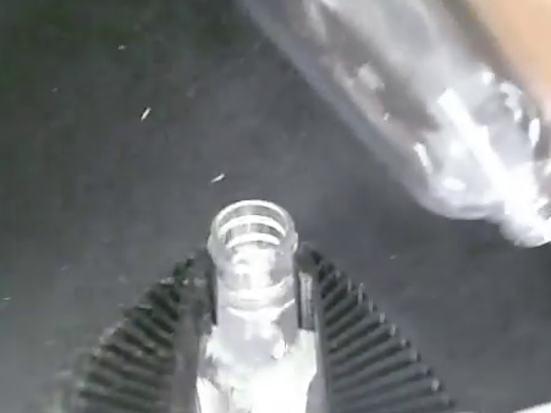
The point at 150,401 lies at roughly 90 millimeters from the camera.
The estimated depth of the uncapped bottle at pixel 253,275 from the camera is 118 millimeters.
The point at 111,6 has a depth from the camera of 156 millimeters.
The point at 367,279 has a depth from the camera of 184 millimeters.
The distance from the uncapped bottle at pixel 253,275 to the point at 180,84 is 72 millimeters.
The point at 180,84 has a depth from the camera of 163 millimeters.
